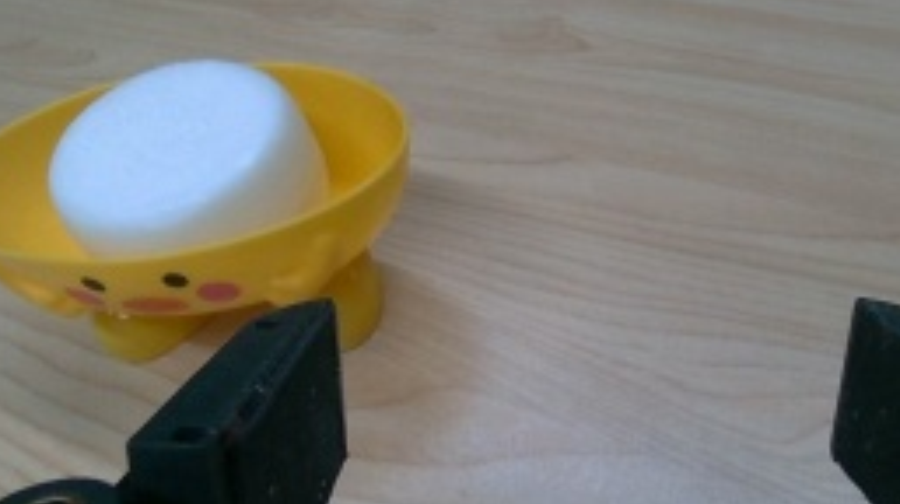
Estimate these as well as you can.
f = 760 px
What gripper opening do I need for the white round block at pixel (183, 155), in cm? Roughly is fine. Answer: Approximately 6 cm.
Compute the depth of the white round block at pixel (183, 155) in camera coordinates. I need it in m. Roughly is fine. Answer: Somewhere near 0.18 m.
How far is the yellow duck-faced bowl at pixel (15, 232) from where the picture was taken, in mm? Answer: It's 206 mm away.
